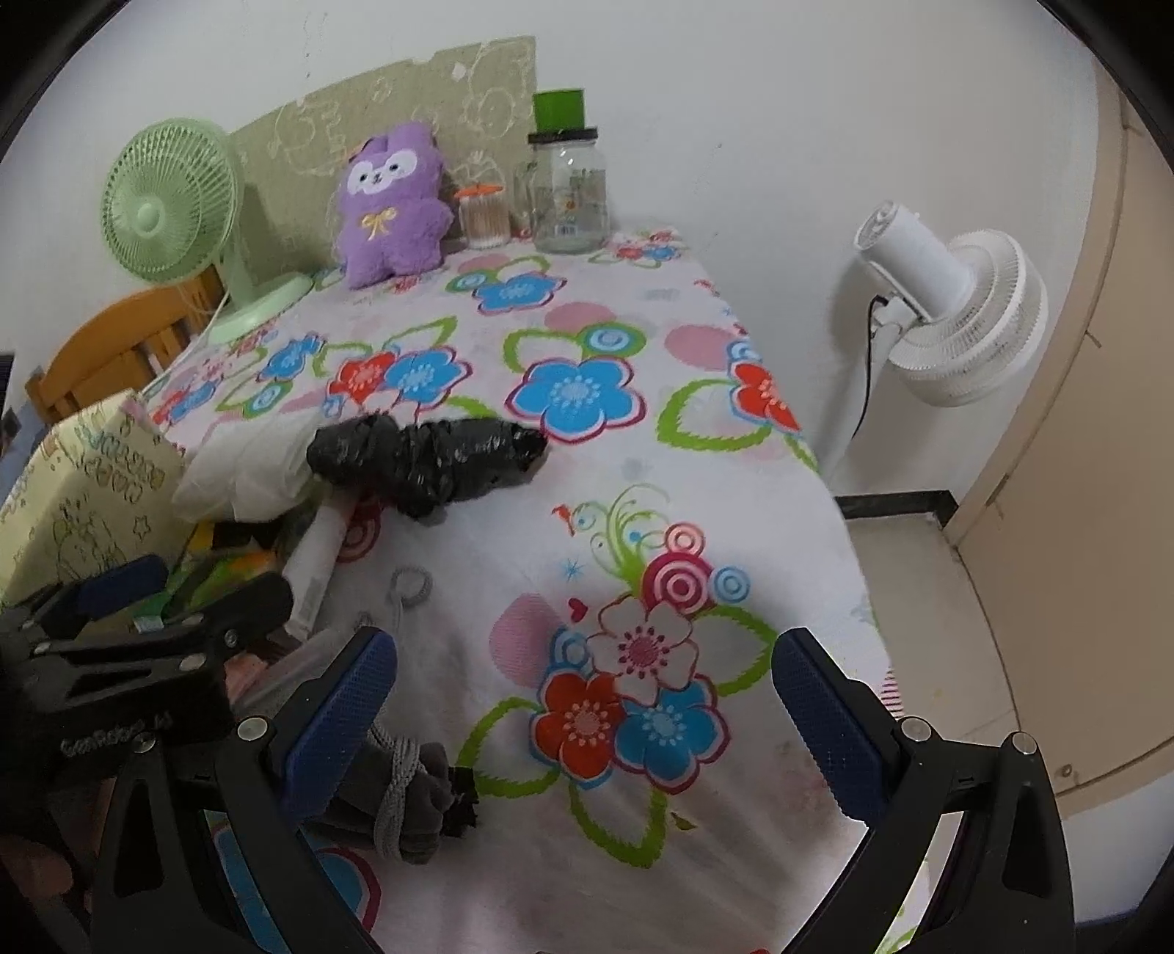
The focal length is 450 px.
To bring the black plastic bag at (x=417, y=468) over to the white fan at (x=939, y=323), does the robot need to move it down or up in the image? up
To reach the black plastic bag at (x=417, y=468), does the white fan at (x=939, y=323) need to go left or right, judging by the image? left
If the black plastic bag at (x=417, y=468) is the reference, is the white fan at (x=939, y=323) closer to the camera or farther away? farther
